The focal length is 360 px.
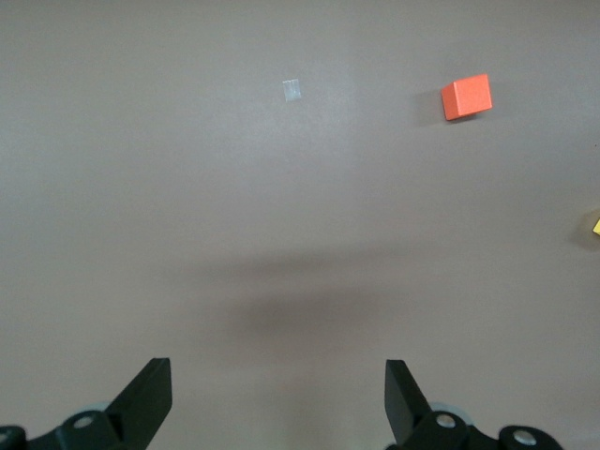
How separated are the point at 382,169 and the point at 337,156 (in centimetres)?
7.5

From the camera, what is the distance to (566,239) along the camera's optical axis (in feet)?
1.97

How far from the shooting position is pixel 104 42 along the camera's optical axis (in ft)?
1.78

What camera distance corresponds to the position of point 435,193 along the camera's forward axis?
0.58m

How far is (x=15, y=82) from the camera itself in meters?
0.55

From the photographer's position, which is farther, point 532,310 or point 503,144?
point 532,310

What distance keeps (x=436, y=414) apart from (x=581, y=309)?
0.68 metres

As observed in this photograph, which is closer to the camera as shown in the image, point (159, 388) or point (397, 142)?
point (159, 388)

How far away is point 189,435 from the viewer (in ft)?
2.11

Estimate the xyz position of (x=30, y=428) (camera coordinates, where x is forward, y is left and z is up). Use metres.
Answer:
(0.636, 0.480, -0.352)

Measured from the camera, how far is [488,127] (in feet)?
1.87

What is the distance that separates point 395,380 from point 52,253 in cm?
63.9

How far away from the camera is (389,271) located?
60.3 cm

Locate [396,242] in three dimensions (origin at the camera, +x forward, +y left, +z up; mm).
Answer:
(596, -153, -22)

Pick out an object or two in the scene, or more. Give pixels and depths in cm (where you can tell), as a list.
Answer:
- orange-red cube (467, 97): 51.9 cm
- yellow cube (595, 225)

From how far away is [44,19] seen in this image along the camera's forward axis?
53.7cm

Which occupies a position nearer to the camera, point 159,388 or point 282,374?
point 159,388

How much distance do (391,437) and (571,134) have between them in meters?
0.59
